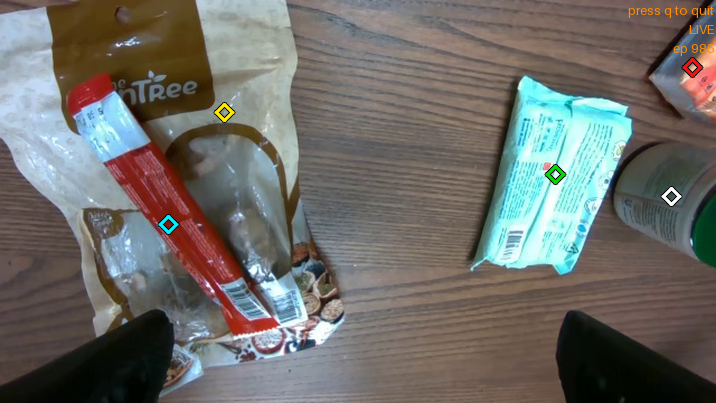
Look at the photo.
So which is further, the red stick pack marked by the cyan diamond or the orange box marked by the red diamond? The orange box.
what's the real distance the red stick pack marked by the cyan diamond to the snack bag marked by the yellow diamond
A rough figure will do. Roughly 6 centimeters.
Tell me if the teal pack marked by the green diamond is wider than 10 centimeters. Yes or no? No.
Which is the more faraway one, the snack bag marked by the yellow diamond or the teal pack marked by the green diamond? The teal pack.
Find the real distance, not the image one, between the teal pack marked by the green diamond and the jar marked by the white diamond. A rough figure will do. Roughly 7 centimeters.
